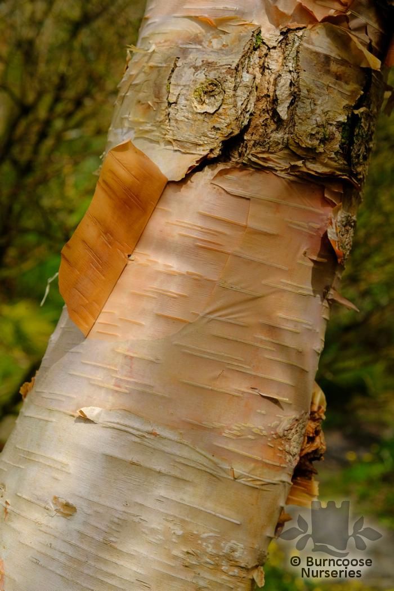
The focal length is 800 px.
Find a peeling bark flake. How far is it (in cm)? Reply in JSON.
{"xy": [108, 232], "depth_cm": 48.8}
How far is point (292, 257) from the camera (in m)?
0.480
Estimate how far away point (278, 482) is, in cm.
48.0
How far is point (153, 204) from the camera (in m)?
0.484
